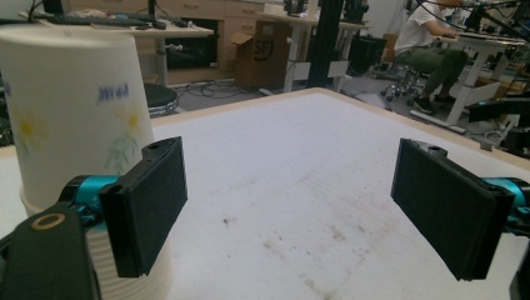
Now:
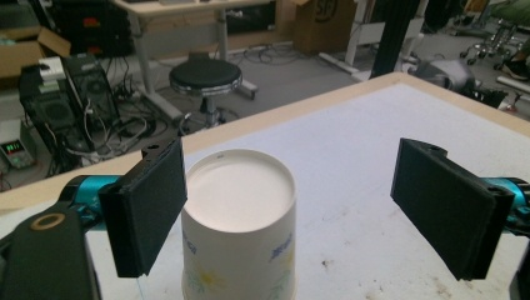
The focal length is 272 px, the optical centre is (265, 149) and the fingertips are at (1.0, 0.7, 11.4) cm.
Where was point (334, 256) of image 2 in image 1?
[236, 215]
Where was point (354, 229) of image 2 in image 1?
[260, 193]
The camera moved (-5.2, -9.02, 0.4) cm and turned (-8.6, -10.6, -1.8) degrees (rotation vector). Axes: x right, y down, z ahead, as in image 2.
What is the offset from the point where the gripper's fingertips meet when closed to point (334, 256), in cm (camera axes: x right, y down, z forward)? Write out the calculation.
Same point in image 1: (236, 215)
Lens distortion: small
With the camera's turn undone = (236, 215) rotated by (8.6, 10.6, 1.8) degrees = (285, 173)
Parallax in y = 173 − 256 = -83 px
Pixels from centre = 173 − 149 = 24 px
Depth = (focal length × move down − pixels from centre × move ahead) ÷ parallax = (272 × (-9.02) − 24 × 0.4) ÷ (-83) = (-2453.44 − 9.6) ÷ (-83) = -2463.04 ÷ (-83) = 29.7 cm
Right of the camera = (x − centre x) × depth ÷ focal length = (334 − 265) × 29.7 ÷ 272 = 7.5 cm
Down from the camera = (y − centre y) × depth ÷ focal length = (256 − 149) × 29.7 ÷ 272 = 11.7 cm
Offset = (right, down, depth) − fingertips = (7.5, 11.7, 29.7) − (1.0, 0.7, 11.4) = (6.5, 11.0, 18.3) cm
Between the fingers? no
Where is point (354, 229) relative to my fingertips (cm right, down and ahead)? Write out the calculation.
Same point in image 1: (260, 193)
Lens distortion: small
With the camera's turn undone = (260, 193) rotated by (8.6, 10.6, 1.8) degrees = (310, 153)
Parallax in y = 153 − 229 = -76 px
Pixels from centre = 153 − 149 = 4 px
Depth = (focal length × move down − pixels from centre × move ahead) ÷ parallax = (272 × (-9.02) − 4 × 0.4) ÷ (-76) = (-2453.44 − 1.6) ÷ (-76) = -2455.04 ÷ (-76) = 32.3 cm
Right of the camera = (x − centre x) × depth ÷ focal length = (354 − 265) × 32.3 ÷ 272 = 10.6 cm
Down from the camera = (y − centre y) × depth ÷ focal length = (229 − 149) × 32.3 ÷ 272 = 9.5 cm
Offset = (right, down, depth) − fingertips = (10.6, 9.5, 32.3) − (1.0, 0.7, 11.4) = (9.6, 8.8, 20.9) cm
Between the fingers? no
